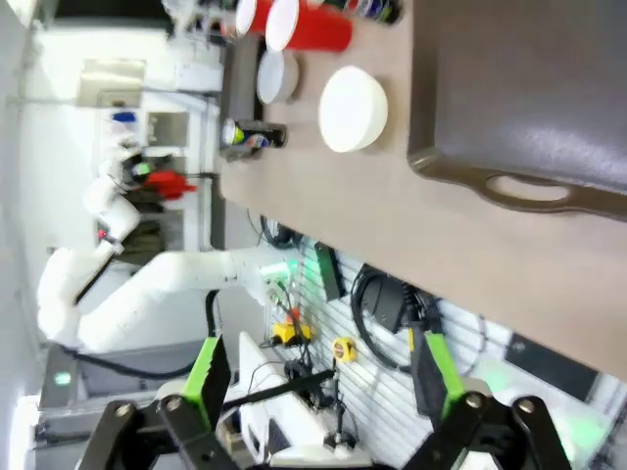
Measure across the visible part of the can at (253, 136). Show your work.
Real size ≈ 5.3 cm
Opposite edges: (253, 148), (255, 120)
Size in pixels = √((255 - 253)² + (148 - 120)²) = 28 px
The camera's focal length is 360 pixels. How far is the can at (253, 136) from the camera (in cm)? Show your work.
Distance from the camera = focal length · real size / size in pixels = 360 · 5.3 / 28 = 68.1 cm
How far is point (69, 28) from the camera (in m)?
2.689
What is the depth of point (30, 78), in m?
2.644
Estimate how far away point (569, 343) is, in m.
0.256
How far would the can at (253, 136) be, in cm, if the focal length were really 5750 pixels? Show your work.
Distance from the camera = focal length · real size / size in pixels = 5750 · 5.3 / 28 = 1088.4 cm
